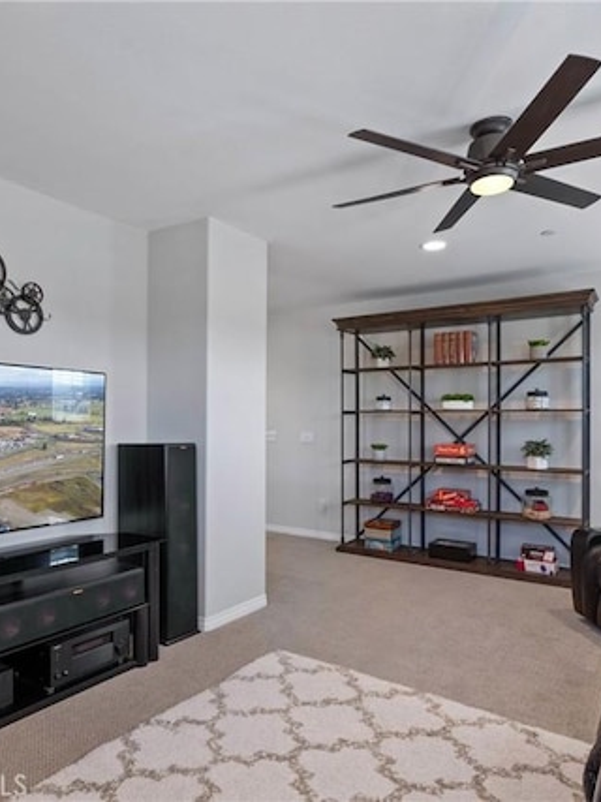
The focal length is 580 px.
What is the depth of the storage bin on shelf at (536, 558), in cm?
465.6
